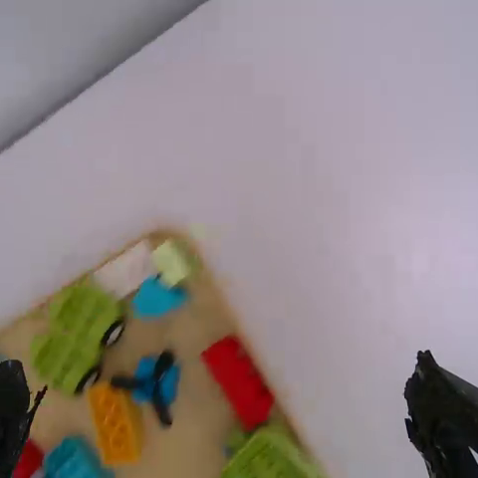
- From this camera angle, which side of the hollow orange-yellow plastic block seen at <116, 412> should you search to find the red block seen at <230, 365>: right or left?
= right
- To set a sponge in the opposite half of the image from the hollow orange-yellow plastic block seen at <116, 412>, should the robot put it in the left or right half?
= right
